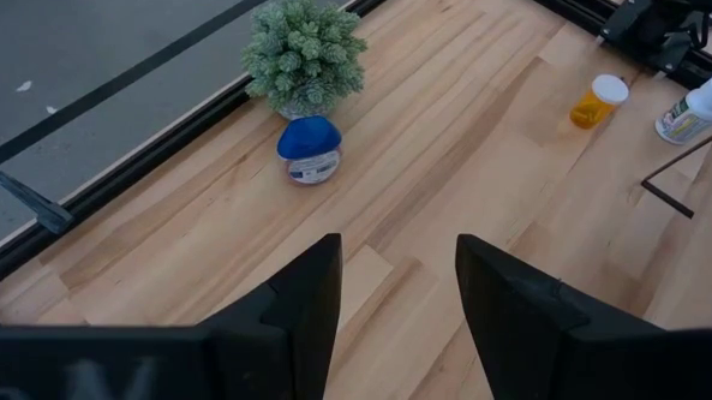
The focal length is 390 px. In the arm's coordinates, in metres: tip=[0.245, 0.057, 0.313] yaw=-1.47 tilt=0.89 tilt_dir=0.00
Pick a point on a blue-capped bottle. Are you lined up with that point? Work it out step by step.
Blue-capped bottle: at (310, 139)
Where the gripper would land, going straight down: (340, 372)
Gap right in the picture ≈ -0.045 m
Gap up in the picture ≈ 0.212 m
Picture right, in the arm's axes = (cos(yaw), sin(yaw)) = (cos(-1.47), sin(-1.47)) = (0.101, -0.995)
Picture up, in the arm's axes = (-sin(yaw), cos(yaw)) = (0.995, 0.101)
Move = gap right × picture right + gap up × picture up = -0.045 × (0.101, -0.995) + 0.212 × (0.995, 0.101) = (0.206, 0.066) m
New position = tip + move = (0.245, 0.057) + (0.206, 0.066) = (0.451, 0.123) m
Distance to move = √(0.206² + 0.066²) = 0.216 m
Lined up (within 0.02 m)? 0.216 ≥ 0.02, so no
